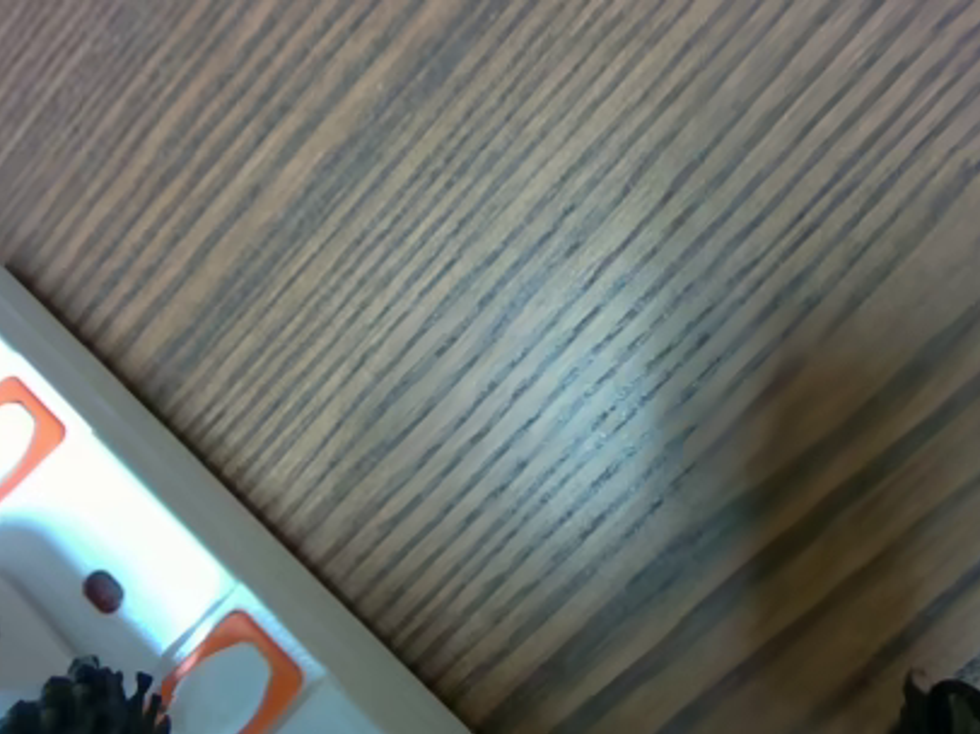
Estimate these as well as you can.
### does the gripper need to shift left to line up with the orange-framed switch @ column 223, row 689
Yes.

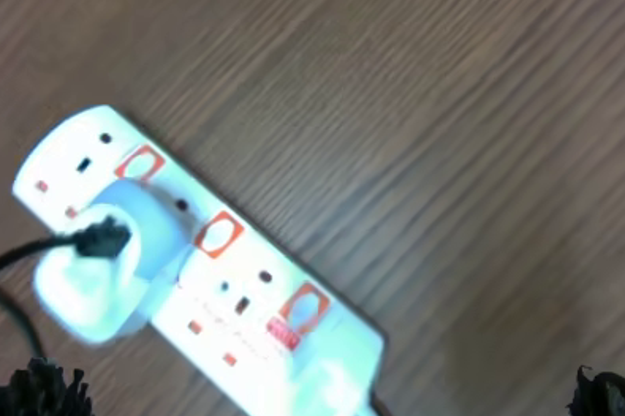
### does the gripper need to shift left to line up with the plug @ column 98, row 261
Yes.

